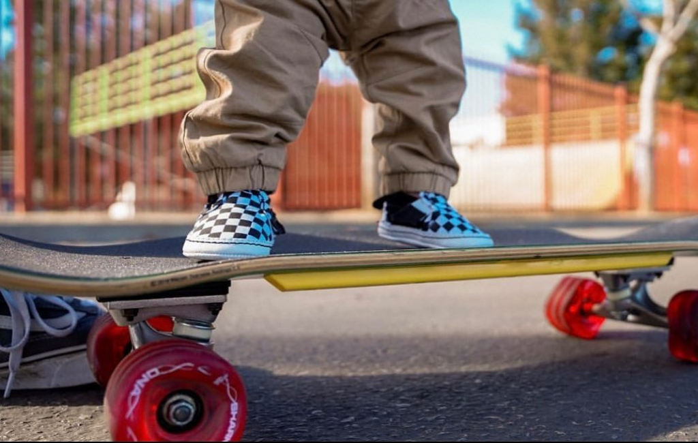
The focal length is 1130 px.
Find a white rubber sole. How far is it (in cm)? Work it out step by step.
Location: (430, 239)
Endpoints: (378, 231), (493, 245)
Size in pixels = √((493 - 378)² + (245 - 231)²) = 116 px
Actual size ≈ 8.4 cm
Depth = focal length × actual size / size in pixels = 1130 × 8.4 / 116 = 81.8 cm
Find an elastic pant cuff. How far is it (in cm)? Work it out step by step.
Location: (238, 179)
Endpoints: (199, 181), (279, 176)
Size in pixels = √((279 - 199)² + (181 - 176)²) = 80 px
Actual size ≈ 5.2 cm
Depth = focal length × actual size / size in pixels = 1130 × 5.2 / 80 = 73.5 cm
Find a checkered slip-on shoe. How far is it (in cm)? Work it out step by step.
Location: (428, 222)
Endpoints: (373, 205), (492, 241)
Size in pixels = √((492 - 373)² + (241 - 205)²) = 124 px
Actual size ≈ 9.0 cm
Depth = focal length × actual size / size in pixels = 1130 × 9.0 / 124 = 82.0 cm
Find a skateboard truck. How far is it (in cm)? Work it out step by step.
Location: (174, 305)
Endpoints: (114, 321), (222, 307)
Size in pixels = √((222 - 114)² + (321 - 307)²) = 109 px
Actual size ≈ 6.4 cm
Depth = focal length × actual size / size in pixels = 1130 × 6.4 / 109 = 66.3 cm
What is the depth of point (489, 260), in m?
0.72
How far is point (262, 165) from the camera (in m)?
0.75
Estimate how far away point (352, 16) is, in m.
0.81
